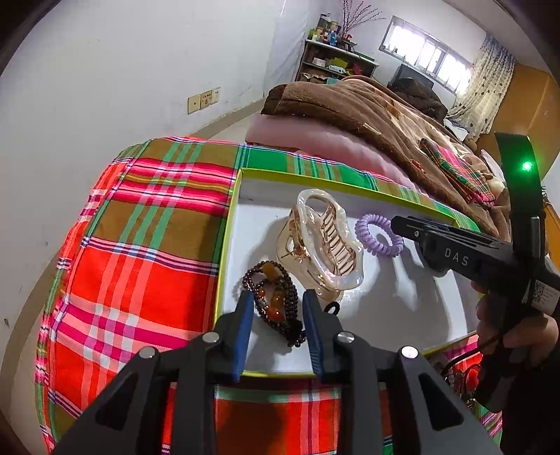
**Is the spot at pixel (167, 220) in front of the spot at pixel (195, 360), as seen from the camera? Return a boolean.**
False

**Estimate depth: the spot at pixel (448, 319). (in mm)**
Approximately 164mm

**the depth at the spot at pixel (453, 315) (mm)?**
Approximately 168mm

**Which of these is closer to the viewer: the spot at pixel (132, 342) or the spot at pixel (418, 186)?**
The spot at pixel (132, 342)

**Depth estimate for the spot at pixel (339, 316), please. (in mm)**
Approximately 148mm

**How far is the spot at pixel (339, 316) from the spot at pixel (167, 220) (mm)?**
Approximately 156mm

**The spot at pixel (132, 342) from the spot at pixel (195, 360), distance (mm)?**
Approximately 77mm

